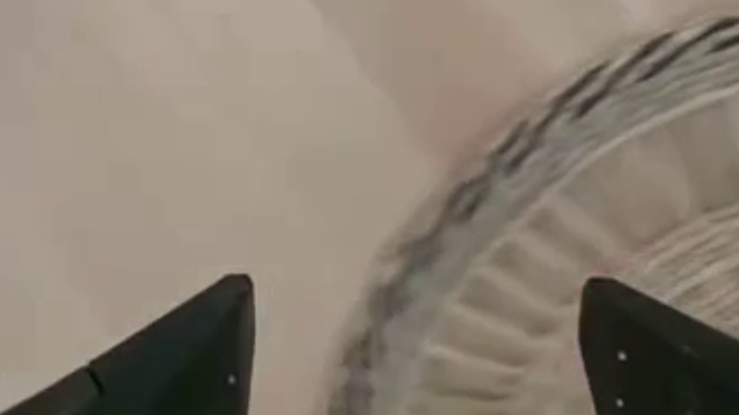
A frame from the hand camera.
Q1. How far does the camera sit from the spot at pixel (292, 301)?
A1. 27.3 centimeters.

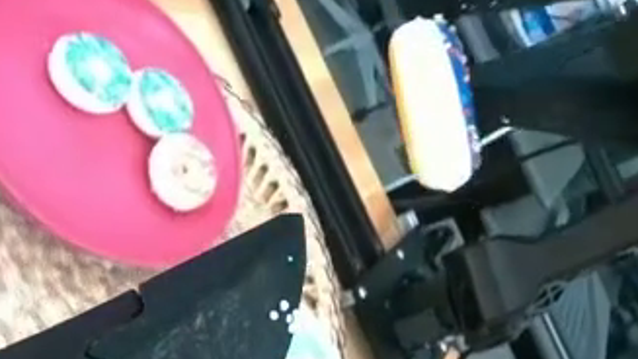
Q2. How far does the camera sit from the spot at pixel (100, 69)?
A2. 39.9 centimeters.

